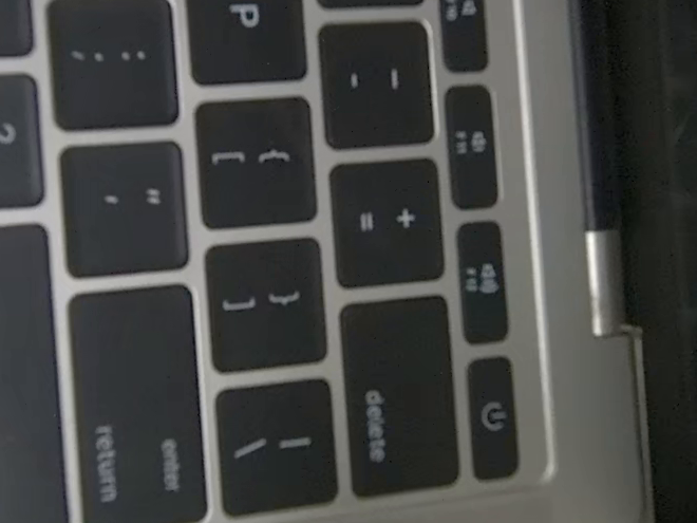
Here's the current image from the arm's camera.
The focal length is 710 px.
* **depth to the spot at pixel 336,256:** 10.2 cm.
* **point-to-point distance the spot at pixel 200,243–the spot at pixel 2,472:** 3.8 cm.
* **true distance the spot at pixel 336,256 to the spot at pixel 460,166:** 2.2 cm.
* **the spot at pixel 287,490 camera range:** 10.1 cm.
